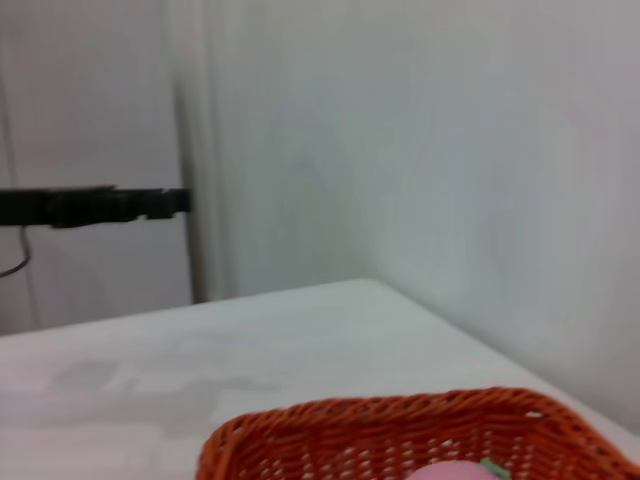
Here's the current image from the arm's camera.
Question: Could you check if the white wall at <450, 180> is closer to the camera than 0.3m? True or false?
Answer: false

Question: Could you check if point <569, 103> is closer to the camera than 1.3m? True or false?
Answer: true

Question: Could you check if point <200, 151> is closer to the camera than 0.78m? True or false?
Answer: false

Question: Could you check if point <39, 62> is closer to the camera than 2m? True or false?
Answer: true

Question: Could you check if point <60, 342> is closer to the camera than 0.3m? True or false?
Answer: false

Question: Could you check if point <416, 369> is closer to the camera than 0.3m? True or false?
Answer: false

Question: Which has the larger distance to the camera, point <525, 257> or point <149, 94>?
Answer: point <149, 94>

